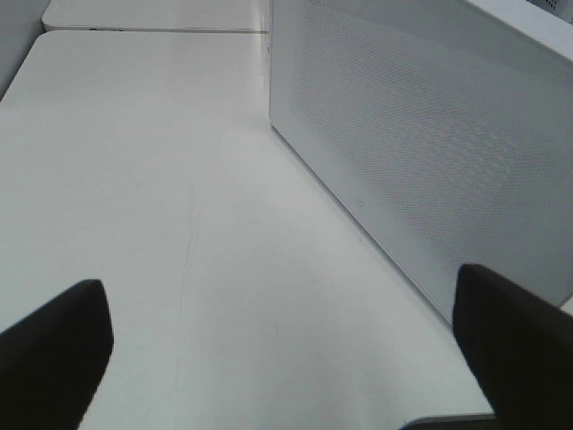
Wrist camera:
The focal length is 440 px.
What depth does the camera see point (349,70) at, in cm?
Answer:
Point (349,70) sits about 37.8 cm away.
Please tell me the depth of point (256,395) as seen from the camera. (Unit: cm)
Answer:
Around 35.1 cm.
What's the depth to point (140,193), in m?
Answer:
It's about 0.482 m away.
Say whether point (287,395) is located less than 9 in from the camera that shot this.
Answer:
No.
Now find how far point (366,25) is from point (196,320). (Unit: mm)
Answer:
Around 282 mm.
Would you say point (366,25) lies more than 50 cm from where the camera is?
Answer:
No.
